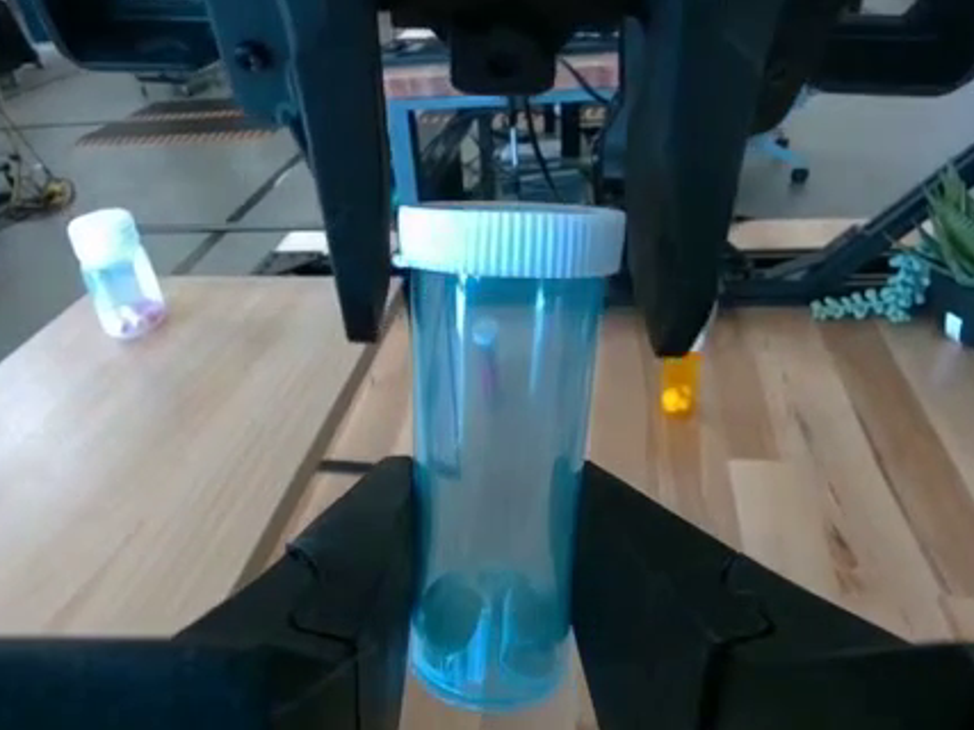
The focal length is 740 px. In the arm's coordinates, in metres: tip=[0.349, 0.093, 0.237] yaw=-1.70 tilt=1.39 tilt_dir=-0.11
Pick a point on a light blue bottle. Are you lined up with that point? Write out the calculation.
Light blue bottle: at (484, 452)
Where the gripper would land, going straight down: (499, 495)
Gap right in the image ≈ -0.002 m
Gap up in the image ≈ -0.011 m (as if seen from straight overhead; perspective puts the point's pixel above the landing spot)
Image right, in the arm's axes = (cos(yaw), sin(yaw)) = (cos(-1.70), sin(-1.70)) = (-0.129, -0.992)
Image up, in the arm's axes = (-sin(yaw), cos(yaw)) = (0.992, -0.129)
Move = gap right · image right + gap up · image up = -0.002 · (-0.129, -0.992) + (-0.011) · (0.992, -0.129) = (-0.011, 0.003) m
New position = tip + move = (0.349, 0.093) + (-0.011, 0.003) = (0.338, 0.096) m
Distance to move = √((-0.011)² + 0.003²) = 0.011 m
Lined up (within 0.02 m)? 0.011 < 0.02, so yes
